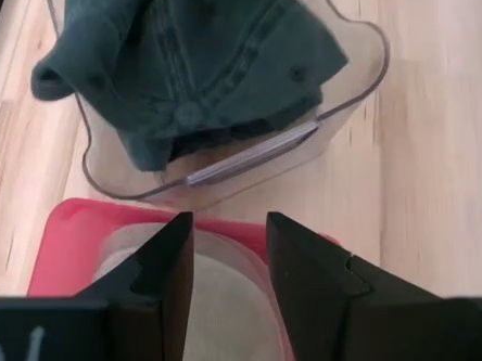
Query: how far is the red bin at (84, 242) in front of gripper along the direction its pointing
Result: 15.0 cm
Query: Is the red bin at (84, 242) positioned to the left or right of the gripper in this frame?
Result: left
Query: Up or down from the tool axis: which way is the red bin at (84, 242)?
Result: down
